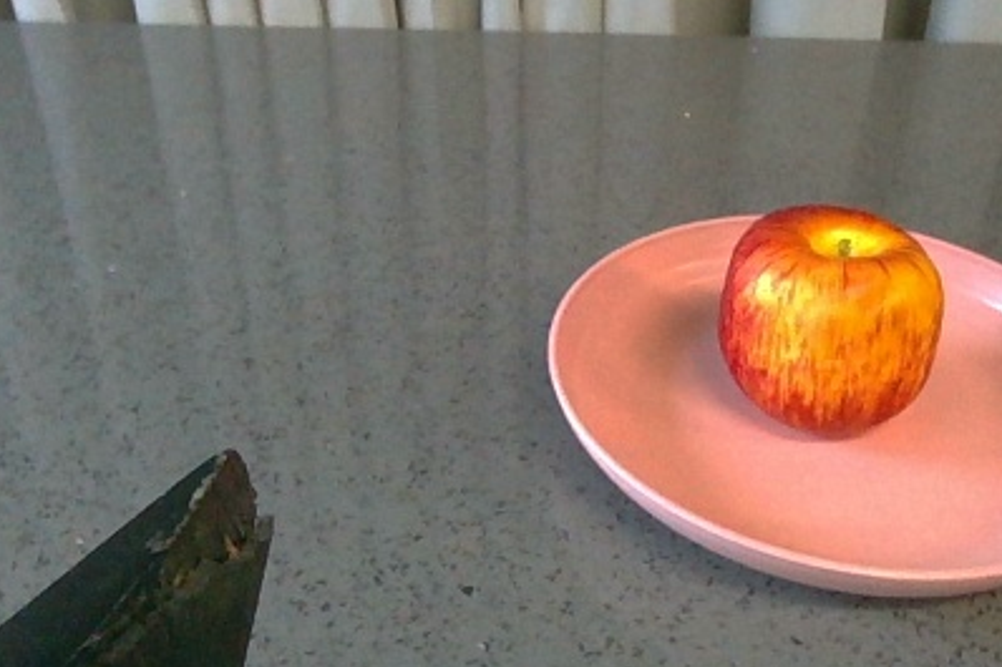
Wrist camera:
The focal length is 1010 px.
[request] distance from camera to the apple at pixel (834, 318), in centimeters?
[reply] Approx. 30.1 centimeters
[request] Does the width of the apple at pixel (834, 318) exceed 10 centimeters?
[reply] No
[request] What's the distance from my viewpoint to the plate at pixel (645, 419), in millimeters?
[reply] Approx. 340 millimeters
